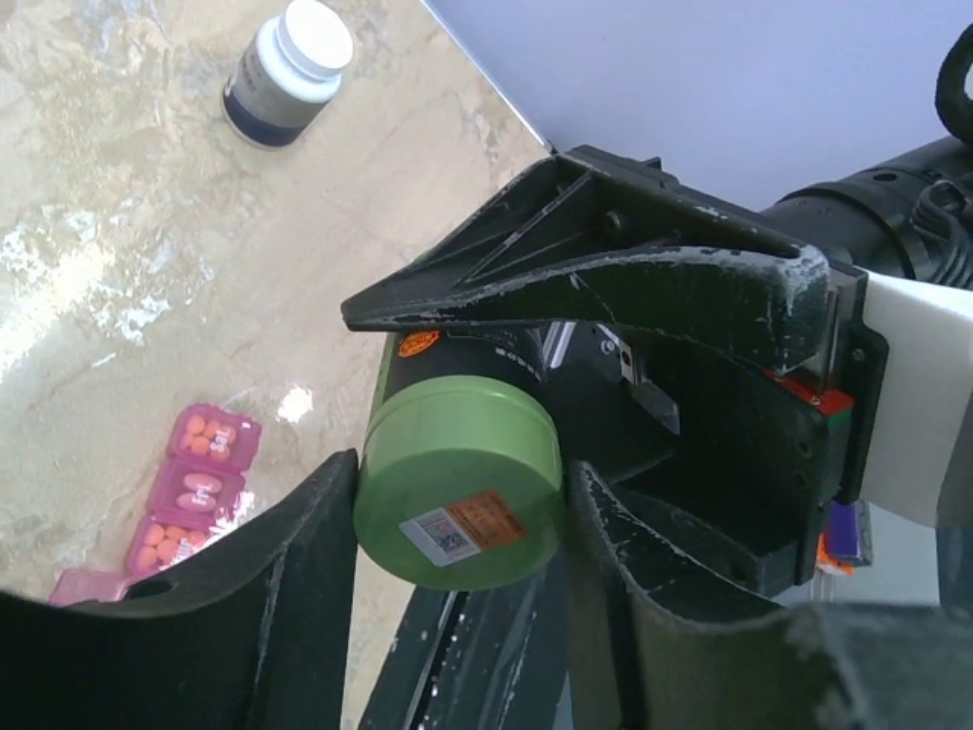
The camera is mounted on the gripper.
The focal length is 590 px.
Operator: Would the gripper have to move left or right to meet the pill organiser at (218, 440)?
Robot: I'd say left.
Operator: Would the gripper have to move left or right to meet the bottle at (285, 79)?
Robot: I'd say left.
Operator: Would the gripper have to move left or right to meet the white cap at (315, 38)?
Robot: I'd say left.
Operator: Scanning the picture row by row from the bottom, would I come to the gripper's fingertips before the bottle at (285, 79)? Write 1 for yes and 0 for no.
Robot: 1.
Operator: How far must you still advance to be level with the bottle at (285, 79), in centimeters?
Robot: I'd say 25.5 centimeters.
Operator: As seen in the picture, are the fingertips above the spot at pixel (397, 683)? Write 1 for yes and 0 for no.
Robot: 1.
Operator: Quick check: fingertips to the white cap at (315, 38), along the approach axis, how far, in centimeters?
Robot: Looks like 26.6 centimeters.
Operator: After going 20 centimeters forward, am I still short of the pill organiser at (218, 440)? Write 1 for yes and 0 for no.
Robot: 0
